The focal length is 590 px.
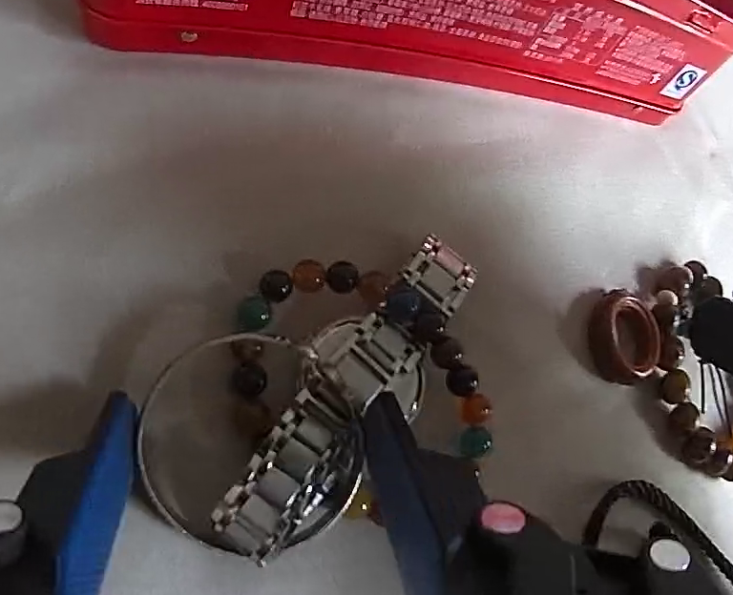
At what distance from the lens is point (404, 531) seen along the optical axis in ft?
0.308

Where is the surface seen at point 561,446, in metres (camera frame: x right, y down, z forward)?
(0.056, 0.042, 0.156)

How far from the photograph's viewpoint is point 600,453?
160mm

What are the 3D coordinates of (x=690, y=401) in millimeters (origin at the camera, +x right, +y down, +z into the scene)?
(109, 35, 171)

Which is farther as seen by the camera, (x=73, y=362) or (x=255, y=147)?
(x=255, y=147)

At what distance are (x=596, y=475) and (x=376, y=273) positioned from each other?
8.9 cm

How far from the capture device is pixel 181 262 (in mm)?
135

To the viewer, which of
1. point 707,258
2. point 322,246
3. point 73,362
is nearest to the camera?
point 73,362

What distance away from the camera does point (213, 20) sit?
14.9cm

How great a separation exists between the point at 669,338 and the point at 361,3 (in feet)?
0.469

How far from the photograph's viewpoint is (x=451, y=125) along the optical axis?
0.604 ft

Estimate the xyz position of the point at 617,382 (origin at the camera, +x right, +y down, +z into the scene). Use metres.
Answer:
(0.079, 0.027, 0.170)

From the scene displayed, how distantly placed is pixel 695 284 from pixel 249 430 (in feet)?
0.543

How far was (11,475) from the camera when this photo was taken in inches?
4.09

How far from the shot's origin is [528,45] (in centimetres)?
17.9

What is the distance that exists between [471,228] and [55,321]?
0.381 ft

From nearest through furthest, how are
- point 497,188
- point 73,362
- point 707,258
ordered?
point 73,362, point 497,188, point 707,258

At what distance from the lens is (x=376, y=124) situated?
6.80 inches

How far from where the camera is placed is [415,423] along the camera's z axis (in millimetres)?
143

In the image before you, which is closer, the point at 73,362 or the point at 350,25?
the point at 73,362

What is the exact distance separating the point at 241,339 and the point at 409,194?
2.63 inches

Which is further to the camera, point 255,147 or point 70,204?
point 255,147

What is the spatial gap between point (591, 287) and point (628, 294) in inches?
0.51
